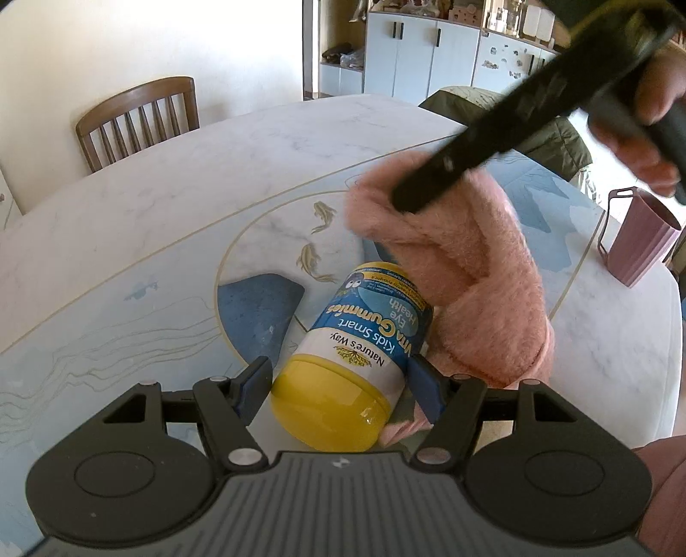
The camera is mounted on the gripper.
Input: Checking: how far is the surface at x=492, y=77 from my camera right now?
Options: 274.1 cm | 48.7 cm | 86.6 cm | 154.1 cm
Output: 154.1 cm
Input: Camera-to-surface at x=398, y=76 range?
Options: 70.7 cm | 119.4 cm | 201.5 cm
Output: 201.5 cm
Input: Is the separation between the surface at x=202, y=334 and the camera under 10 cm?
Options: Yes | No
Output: No
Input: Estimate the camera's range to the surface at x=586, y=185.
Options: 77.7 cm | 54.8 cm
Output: 54.8 cm
